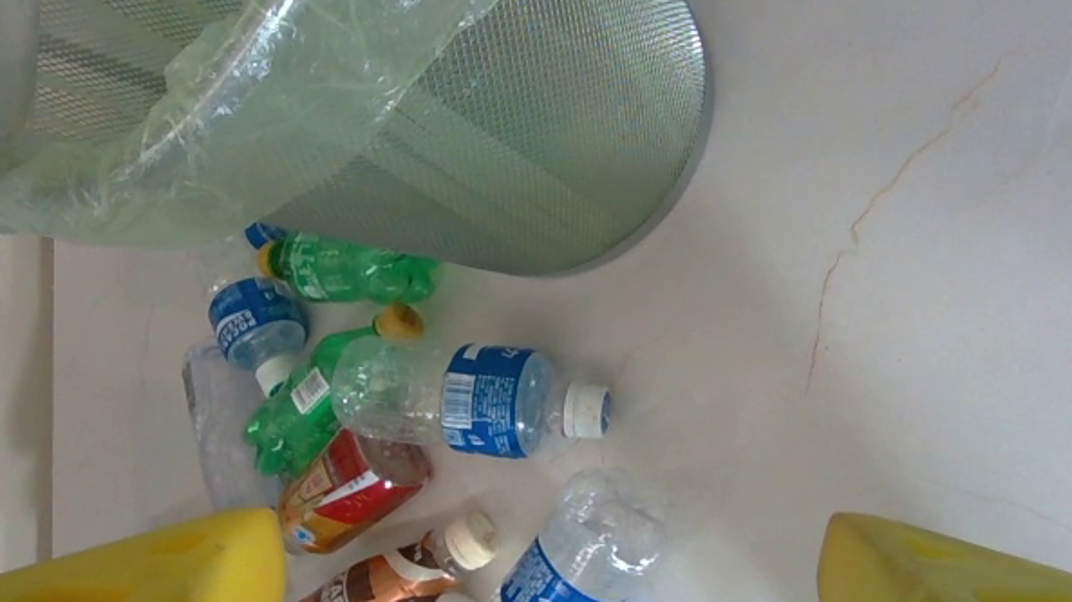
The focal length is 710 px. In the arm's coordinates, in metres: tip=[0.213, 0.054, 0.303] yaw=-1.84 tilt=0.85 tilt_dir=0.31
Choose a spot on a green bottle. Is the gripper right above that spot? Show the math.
Green bottle: pixel (351, 270)
Going straight down, the gripper lands at: (874, 471)
Gap right in the image ≈ -0.306 m
Gap up in the image ≈ 0.125 m
Image right, in the arm's axes = (cos(yaw), sin(yaw)) = (cos(-1.84), sin(-1.84)) = (-0.266, -0.964)
Image up, in the arm's axes = (-sin(yaw), cos(yaw)) = (0.964, -0.266)
Move = gap right × image right + gap up × image up = -0.306 × (-0.266, -0.964) + 0.125 × (0.964, -0.266) = (0.202, 0.262) m
Target = tip + move = (0.213, 0.054) + (0.202, 0.262) = (0.415, 0.316) m
Length of the move = √(0.202² + 0.262²) = 0.331 m
Lined up (within 0.02 m)? 0.331 ≥ 0.02, so no
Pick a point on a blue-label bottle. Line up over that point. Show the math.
Blue-label bottle: pixel (452, 396)
Going straight down, the gripper lands at: (874, 471)
Gap right in the image ≈ -0.203 m
Gap up in the image ≈ 0.037 m
Image right, in the arm's axes = (cos(yaw), sin(yaw)) = (cos(-1.84), sin(-1.84)) = (-0.266, -0.964)
Image up, in the arm's axes = (-sin(yaw), cos(yaw)) = (0.964, -0.266)
Move = gap right × image right + gap up × image up = -0.203 × (-0.266, -0.964) + 0.037 × (0.964, -0.266) = (0.090, 0.186) m
Target = tip + move = (0.213, 0.054) + (0.090, 0.186) = (0.303, 0.240) m
Length of the move = √(0.090² + 0.186²) = 0.207 m
Lined up to begin with (within 0.02 m)? 0.207 ≥ 0.02, so no
